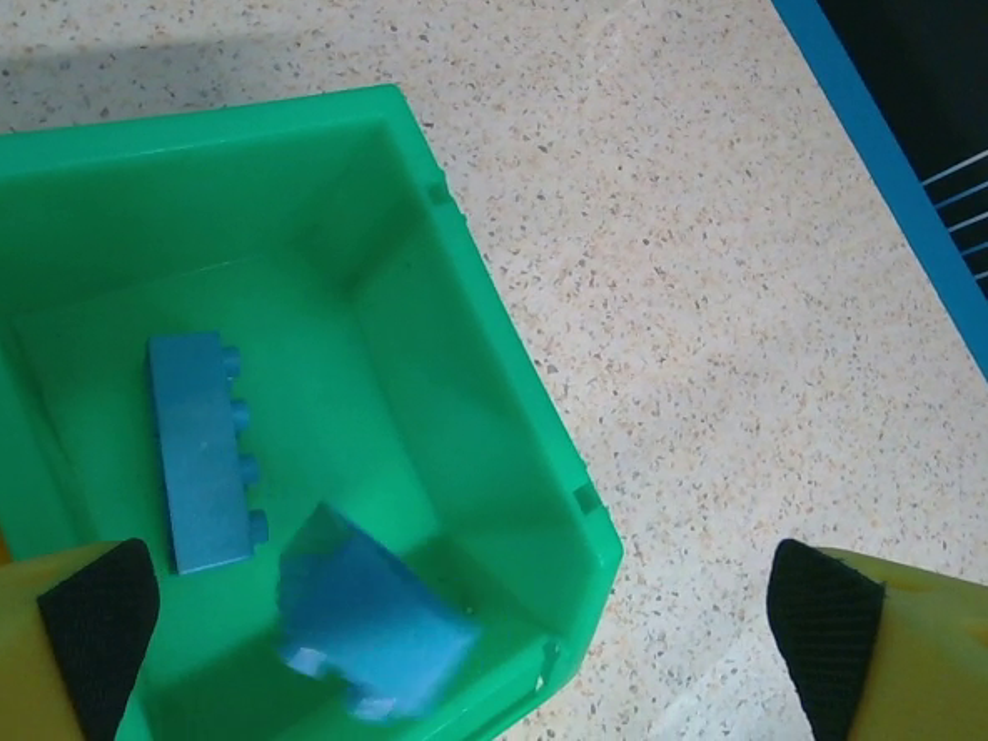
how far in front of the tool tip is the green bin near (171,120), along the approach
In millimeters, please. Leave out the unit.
90
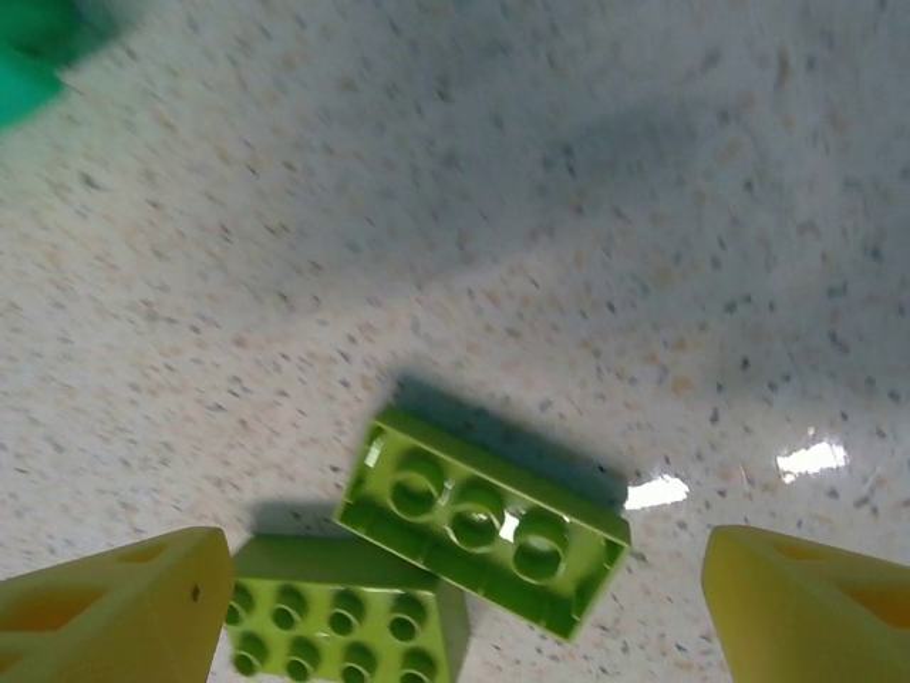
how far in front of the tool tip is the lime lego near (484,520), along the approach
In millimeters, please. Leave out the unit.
34
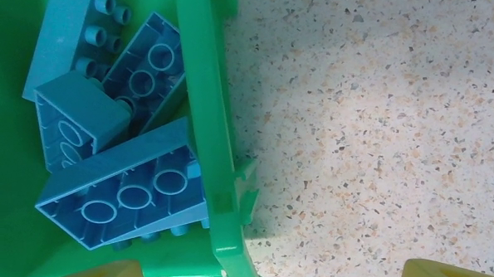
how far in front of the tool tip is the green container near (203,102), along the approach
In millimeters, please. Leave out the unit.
30
